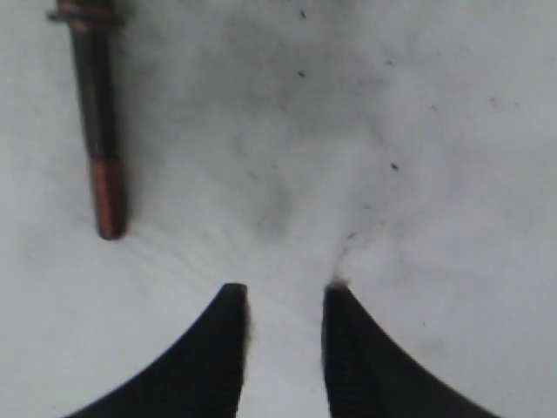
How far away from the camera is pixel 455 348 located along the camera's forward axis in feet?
0.547

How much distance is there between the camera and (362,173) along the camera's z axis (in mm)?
146

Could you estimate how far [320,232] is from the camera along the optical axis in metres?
0.152

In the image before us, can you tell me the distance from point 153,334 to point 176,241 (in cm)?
4.0

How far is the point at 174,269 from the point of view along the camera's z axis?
15.6 cm

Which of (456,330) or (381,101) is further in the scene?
(456,330)

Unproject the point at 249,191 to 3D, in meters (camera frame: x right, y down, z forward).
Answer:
(-0.010, 0.000, 0.147)

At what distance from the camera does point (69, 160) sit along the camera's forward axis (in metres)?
0.143

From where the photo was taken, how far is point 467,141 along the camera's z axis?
0.470ft

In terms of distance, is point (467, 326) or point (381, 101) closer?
point (381, 101)

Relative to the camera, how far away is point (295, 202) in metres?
0.149

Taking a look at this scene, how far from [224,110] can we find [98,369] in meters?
0.113

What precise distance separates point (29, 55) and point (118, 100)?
0.029m

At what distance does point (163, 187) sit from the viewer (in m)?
0.146

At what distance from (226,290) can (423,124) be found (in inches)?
3.31

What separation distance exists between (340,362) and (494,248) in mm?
88

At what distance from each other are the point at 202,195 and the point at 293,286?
4.8cm

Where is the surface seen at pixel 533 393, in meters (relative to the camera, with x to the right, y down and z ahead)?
(0.102, 0.081, 0.173)

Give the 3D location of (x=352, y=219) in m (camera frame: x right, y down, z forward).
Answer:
(0.026, 0.010, 0.151)

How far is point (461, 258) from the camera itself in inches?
6.14
